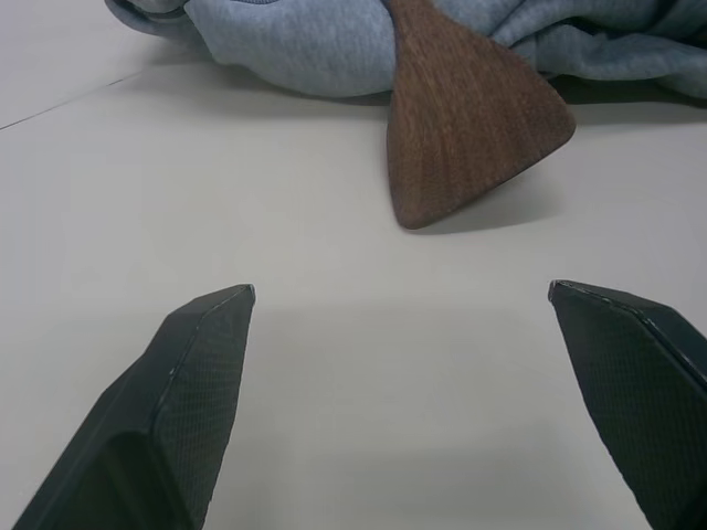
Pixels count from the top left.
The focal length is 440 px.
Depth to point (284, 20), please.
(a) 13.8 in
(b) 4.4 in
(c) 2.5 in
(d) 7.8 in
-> d
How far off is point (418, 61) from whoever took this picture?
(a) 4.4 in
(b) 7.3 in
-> b
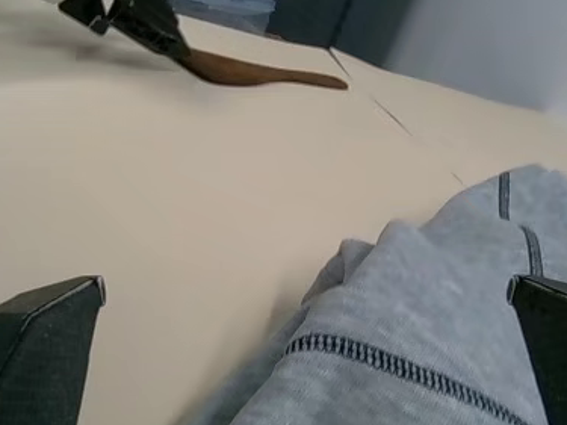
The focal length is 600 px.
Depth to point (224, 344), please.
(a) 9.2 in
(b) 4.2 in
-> a
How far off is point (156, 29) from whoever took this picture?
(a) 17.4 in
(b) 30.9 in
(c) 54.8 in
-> a
